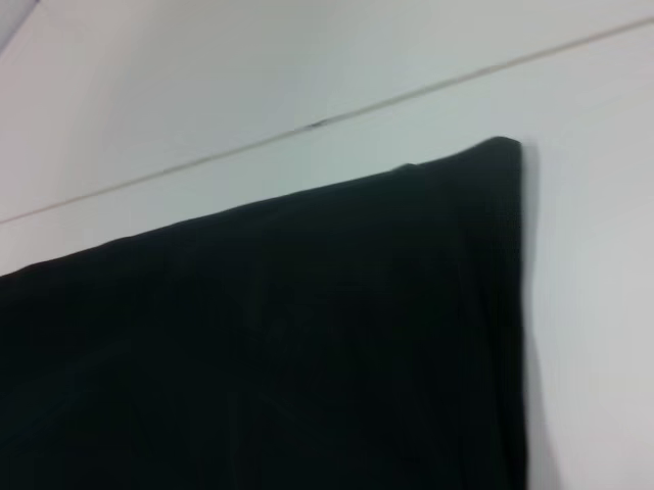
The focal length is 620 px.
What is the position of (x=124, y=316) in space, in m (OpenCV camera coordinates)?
(-0.137, 0.046, 0.409)

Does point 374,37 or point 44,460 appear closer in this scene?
point 44,460

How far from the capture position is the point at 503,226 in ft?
0.98

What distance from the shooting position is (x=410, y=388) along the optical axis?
0.27 m

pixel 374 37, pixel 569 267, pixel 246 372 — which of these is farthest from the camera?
pixel 374 37

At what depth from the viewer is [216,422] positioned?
1.037ft

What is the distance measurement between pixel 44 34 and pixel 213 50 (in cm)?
49.0

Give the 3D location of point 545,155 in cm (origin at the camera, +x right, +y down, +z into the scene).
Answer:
(10.6, -4.6, 31.3)

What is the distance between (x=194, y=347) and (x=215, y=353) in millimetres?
18

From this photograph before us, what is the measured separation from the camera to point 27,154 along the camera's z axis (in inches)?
26.50

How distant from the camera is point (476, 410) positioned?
0.25 metres

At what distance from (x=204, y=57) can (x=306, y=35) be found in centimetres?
12.5

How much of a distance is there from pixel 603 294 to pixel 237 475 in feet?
0.60

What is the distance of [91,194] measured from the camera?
0.54 metres

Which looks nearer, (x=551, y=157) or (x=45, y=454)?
(x=551, y=157)

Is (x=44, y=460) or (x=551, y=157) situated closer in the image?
(x=551, y=157)

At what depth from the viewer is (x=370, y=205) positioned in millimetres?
350

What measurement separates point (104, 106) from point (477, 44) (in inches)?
16.26

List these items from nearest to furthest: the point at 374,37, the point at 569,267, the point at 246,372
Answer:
the point at 569,267 < the point at 246,372 < the point at 374,37

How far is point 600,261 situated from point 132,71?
551 millimetres

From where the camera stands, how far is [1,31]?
3.342 ft

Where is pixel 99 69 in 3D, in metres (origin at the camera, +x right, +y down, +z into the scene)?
(-0.269, -0.205, 0.721)

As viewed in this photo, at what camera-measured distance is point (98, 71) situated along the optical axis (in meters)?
0.72
